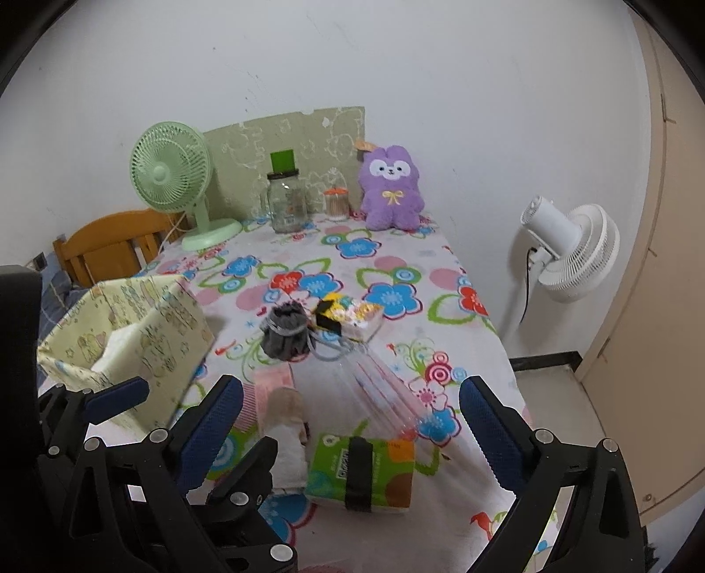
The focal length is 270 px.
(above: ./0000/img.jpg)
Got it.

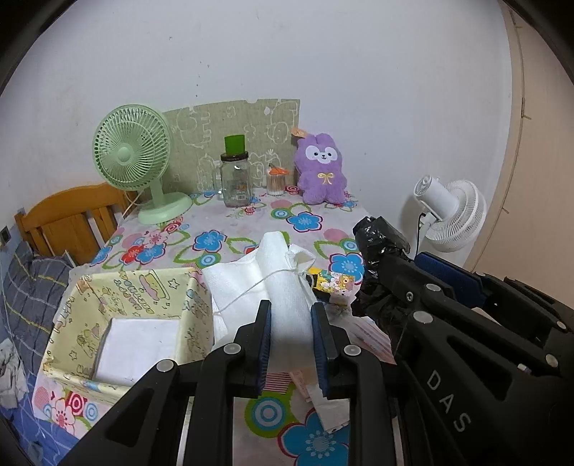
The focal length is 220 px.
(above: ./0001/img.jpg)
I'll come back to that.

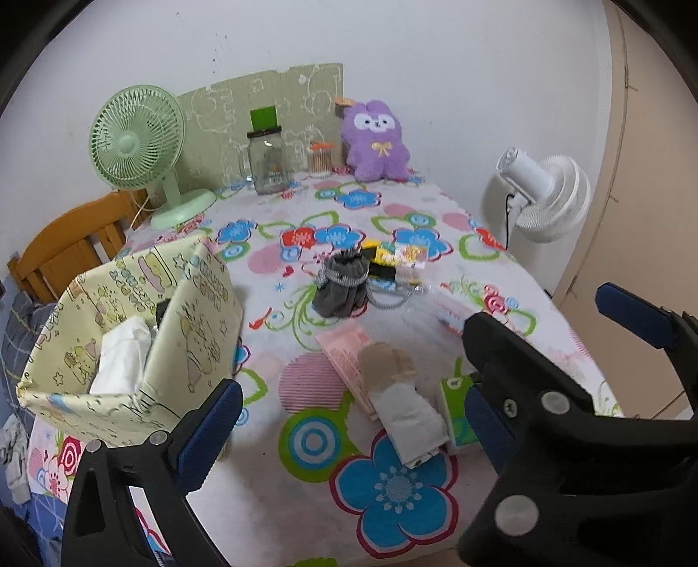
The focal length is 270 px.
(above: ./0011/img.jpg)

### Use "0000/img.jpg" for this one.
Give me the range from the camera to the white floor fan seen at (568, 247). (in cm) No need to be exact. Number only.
49

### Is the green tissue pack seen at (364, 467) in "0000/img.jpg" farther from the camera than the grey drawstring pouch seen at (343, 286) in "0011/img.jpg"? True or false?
False.

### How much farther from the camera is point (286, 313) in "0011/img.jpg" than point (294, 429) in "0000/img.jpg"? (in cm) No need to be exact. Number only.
7

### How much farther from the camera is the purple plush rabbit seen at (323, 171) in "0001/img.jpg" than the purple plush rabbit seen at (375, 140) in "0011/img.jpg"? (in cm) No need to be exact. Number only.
7

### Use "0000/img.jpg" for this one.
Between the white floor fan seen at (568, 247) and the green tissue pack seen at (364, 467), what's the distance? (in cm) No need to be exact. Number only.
67

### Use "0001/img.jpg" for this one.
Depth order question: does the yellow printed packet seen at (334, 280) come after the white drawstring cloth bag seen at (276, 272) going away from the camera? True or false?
True.

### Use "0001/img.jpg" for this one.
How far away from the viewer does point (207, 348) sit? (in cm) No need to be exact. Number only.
22

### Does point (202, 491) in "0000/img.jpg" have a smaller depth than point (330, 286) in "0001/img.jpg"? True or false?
True.

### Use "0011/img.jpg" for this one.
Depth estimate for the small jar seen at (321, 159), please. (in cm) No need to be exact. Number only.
53

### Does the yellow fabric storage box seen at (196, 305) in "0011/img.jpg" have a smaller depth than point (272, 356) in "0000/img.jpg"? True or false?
True.

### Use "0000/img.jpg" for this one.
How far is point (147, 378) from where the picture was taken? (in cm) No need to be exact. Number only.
19

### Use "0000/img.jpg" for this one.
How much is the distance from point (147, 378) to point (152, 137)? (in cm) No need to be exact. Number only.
51

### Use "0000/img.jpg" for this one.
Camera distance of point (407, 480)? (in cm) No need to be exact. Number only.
15

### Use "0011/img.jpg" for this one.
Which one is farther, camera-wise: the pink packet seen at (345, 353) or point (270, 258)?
point (270, 258)

